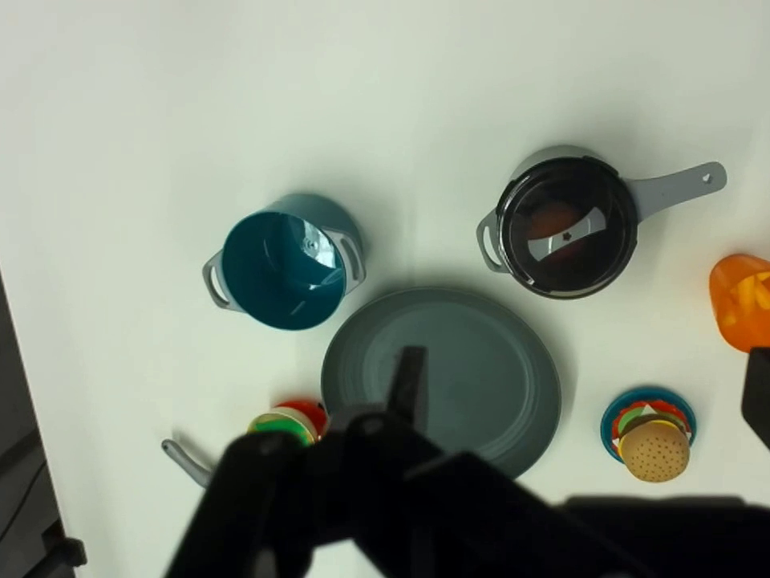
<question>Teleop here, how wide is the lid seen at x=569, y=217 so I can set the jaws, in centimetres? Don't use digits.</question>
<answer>eleven centimetres</answer>
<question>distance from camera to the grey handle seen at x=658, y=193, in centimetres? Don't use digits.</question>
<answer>fifty centimetres</answer>
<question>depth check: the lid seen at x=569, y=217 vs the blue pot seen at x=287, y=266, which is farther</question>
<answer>the blue pot</answer>
